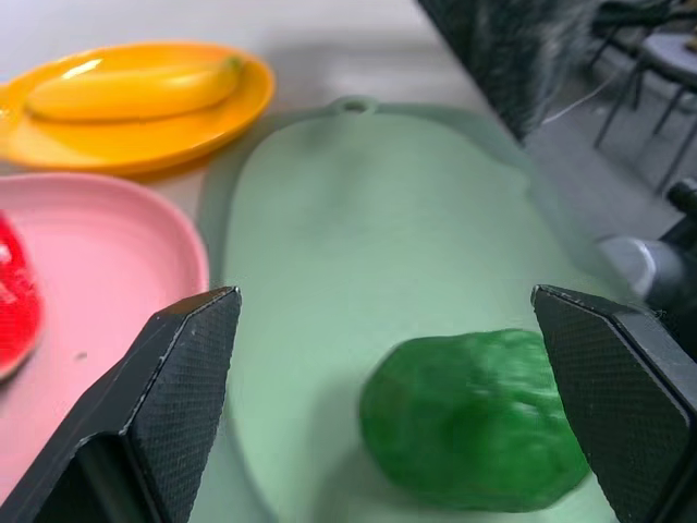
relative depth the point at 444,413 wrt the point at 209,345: 1 inch.
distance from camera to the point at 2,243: 7 inches.
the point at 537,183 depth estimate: 11 inches.
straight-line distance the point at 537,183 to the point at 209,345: 10 inches.
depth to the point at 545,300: 4 inches.
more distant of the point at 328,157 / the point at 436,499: The point at 328,157.
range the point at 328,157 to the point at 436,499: 8 inches.
